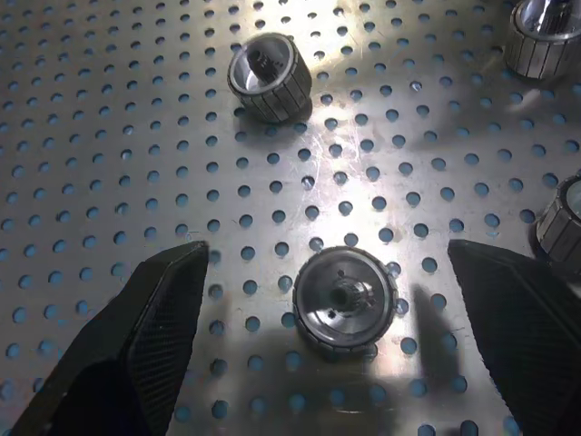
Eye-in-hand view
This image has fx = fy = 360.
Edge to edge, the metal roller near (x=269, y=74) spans 3.4 centimeters.
